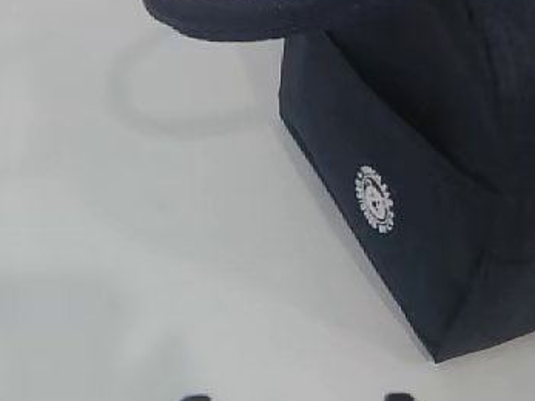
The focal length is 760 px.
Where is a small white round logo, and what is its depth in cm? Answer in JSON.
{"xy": [375, 198], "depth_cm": 38.1}
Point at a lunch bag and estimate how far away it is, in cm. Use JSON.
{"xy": [498, 73], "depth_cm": 26.8}
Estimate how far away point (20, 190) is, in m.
0.482
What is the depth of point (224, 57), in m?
0.548
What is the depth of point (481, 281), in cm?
33.7
